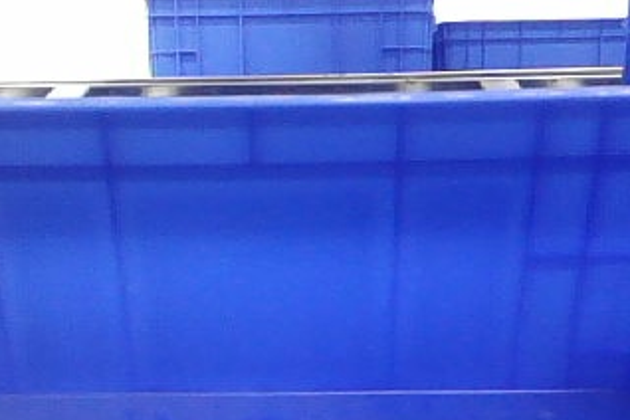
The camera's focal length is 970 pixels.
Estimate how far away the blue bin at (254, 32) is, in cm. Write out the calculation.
True size ≈ 42.0 cm
Opposite edges: (150, 35), (433, 30)
Size in pixels = √((433 - 150)² + (35 - 30)²) = 283 px
Distance = focal length · true size / size in pixels = 970 · 42.0 / 283 = 144.0 cm
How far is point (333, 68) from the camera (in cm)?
147.1
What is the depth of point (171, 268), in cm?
49.0
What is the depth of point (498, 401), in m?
0.51
